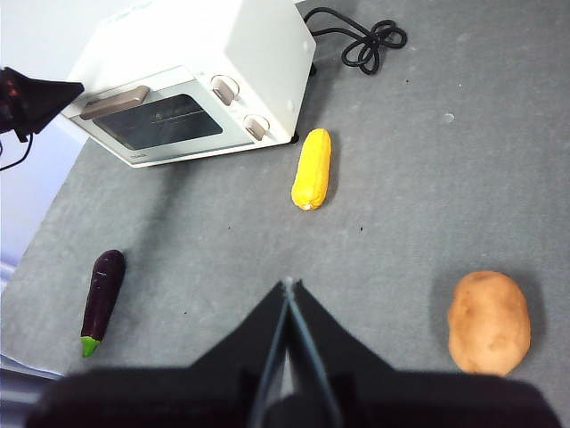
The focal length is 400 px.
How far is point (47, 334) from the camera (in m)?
0.696
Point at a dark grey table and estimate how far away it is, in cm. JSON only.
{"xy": [392, 178], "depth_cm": 50.7}
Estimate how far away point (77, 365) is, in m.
0.623
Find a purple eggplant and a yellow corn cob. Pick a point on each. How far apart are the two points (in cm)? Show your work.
Purple eggplant: at (102, 299), depth ≈ 63.0 cm
Yellow corn cob: at (312, 168), depth ≈ 53.2 cm
Difference across the image ≈ 37.6 cm
Depth difference = 63.0 − 53.2 = 9.8 cm
Total distance = √(difference across the image² + depth difference²) = √(37.6² + 9.8²) = 38.9 cm
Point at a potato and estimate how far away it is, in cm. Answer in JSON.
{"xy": [489, 324], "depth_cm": 32.5}
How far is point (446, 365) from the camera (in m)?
0.381
